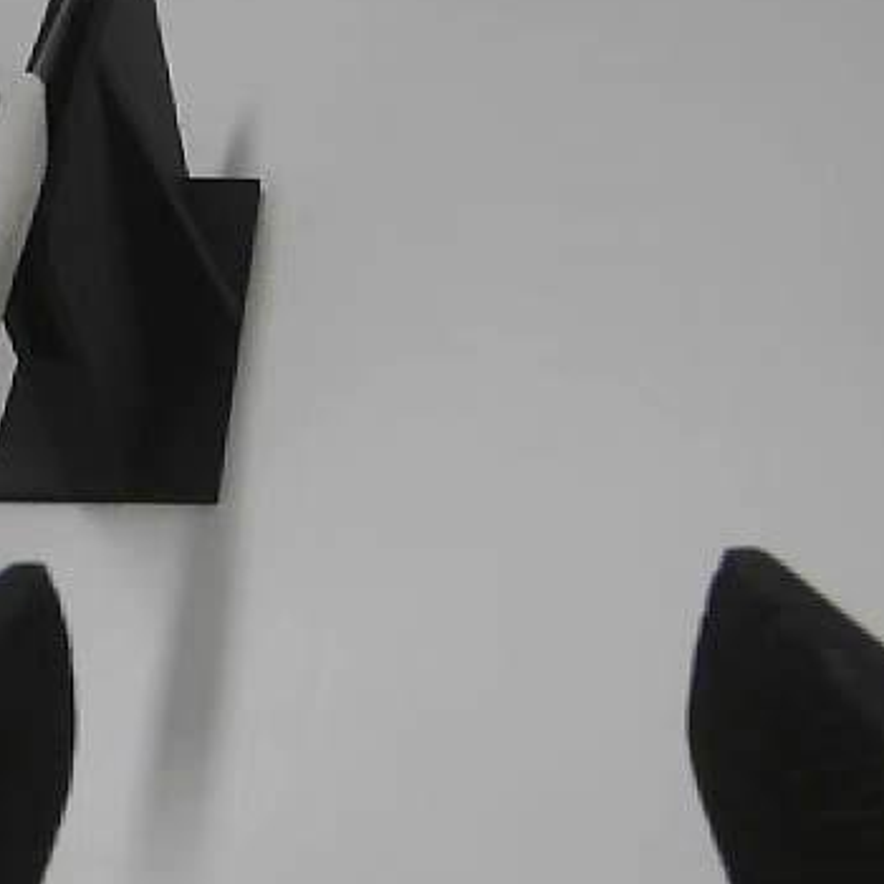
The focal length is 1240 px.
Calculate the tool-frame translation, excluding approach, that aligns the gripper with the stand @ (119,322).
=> 8.0 centimeters left, 6.7 centimeters down
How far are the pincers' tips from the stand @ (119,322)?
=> Roughly 29.0 centimeters
